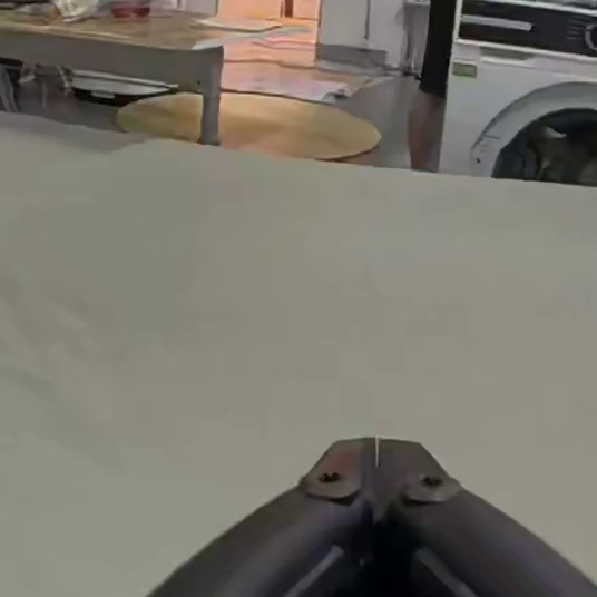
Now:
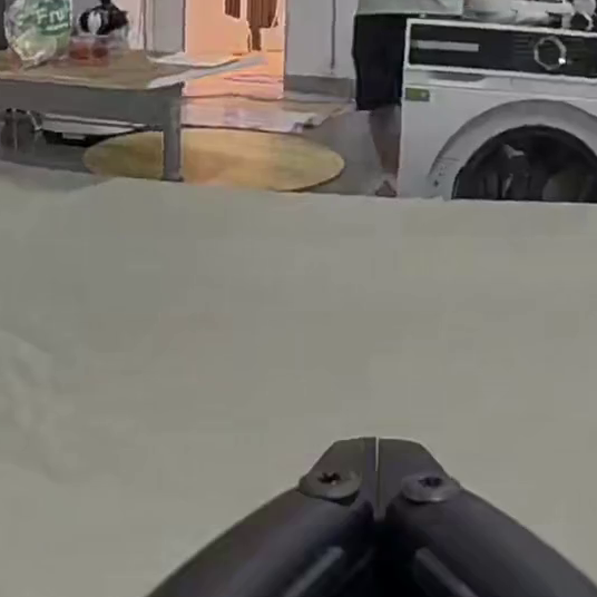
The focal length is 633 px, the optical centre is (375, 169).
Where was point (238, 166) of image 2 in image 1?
[273, 133]
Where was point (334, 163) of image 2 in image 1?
[370, 134]
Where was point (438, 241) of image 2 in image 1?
[486, 221]
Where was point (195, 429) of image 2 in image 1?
[246, 408]
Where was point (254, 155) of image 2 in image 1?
[288, 122]
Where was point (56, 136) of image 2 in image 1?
[86, 94]
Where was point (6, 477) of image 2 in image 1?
[43, 453]
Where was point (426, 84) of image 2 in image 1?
[474, 59]
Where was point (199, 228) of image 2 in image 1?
[242, 195]
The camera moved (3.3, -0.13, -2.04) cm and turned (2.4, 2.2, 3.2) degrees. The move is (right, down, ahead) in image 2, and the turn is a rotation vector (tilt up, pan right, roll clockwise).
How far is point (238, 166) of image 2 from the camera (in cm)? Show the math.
In image 1: (273, 133)
Lens distortion: small
Corrected for the turn = (273, 133) rotated by (-2.4, -2.2, -3.2) degrees = (247, 166)
Disparity in x = 247 - 238 = 9 px, too small to triangulate
Depth ≈ 177.9 cm
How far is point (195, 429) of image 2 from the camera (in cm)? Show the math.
In image 1: (246, 408)
Lens distortion: too large to triangulate
Depth ≈ 39.7 cm
